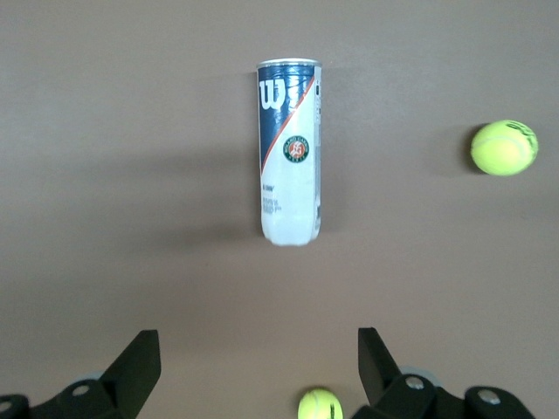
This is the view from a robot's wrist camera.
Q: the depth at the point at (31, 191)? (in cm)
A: 45.8 cm.
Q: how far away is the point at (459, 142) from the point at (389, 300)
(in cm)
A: 24.1 cm.
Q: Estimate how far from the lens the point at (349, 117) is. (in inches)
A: 17.0 in.
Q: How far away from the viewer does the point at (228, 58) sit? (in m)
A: 0.416 m.
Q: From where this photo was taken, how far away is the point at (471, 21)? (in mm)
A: 402 mm.
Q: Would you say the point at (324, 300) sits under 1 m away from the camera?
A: Yes.
